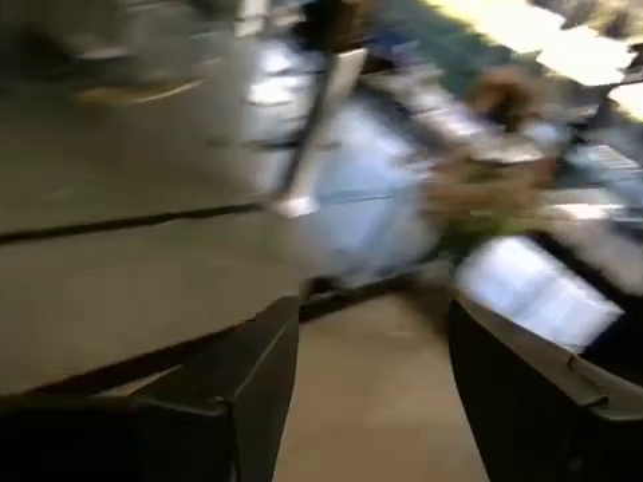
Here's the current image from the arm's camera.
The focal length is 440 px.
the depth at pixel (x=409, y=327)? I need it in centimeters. ~80.6cm
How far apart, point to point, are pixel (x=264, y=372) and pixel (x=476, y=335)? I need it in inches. ~1.7in
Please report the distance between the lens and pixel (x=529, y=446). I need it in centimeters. ~6.4cm
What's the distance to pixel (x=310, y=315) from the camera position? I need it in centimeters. ~73.3cm
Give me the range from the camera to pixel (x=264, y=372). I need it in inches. ~3.1in
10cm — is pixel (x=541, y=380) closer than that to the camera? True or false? true
